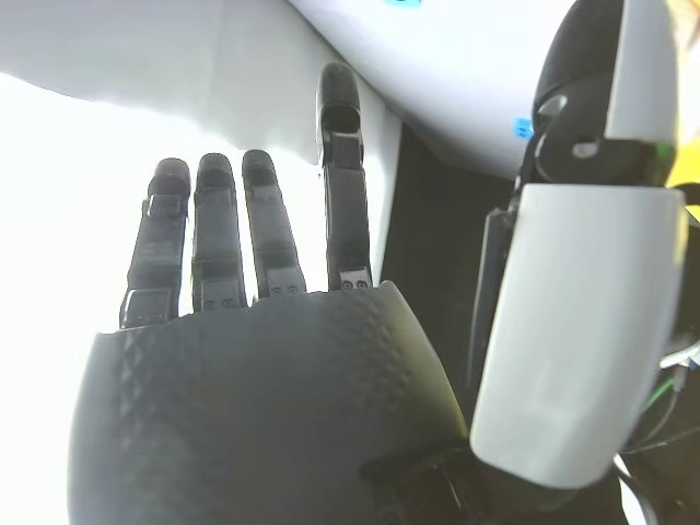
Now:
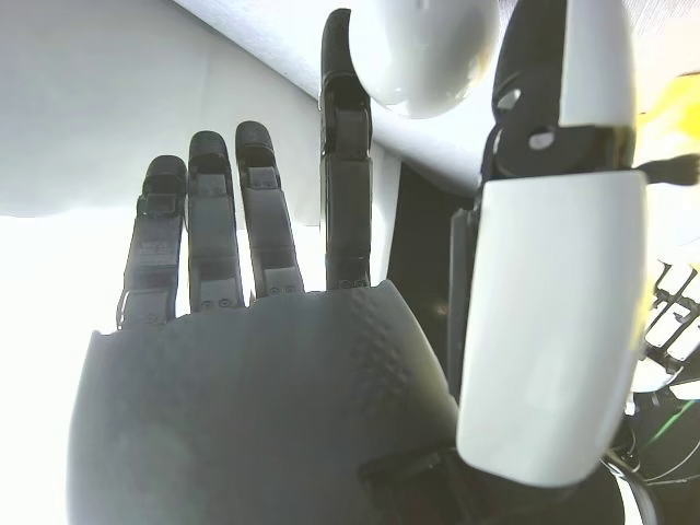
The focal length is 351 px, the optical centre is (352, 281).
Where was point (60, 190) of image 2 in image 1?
[110, 100]
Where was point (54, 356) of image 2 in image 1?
[94, 253]
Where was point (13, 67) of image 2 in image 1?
out of view
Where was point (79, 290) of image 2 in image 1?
[120, 195]
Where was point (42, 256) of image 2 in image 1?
[90, 157]
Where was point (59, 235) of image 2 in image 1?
[106, 141]
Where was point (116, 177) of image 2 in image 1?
[157, 97]
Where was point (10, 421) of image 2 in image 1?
[51, 308]
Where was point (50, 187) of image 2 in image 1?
[101, 95]
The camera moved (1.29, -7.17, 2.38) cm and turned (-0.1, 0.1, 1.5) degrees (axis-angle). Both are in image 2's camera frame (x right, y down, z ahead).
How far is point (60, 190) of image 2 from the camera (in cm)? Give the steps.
Match in image 1: (110, 100)
Lens distortion: too large to triangulate
Estimated depth ≈ 23.1 cm
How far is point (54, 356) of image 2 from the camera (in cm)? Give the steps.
Match in image 1: (94, 253)
Lens distortion: too large to triangulate
Estimated depth ≈ 24.1 cm
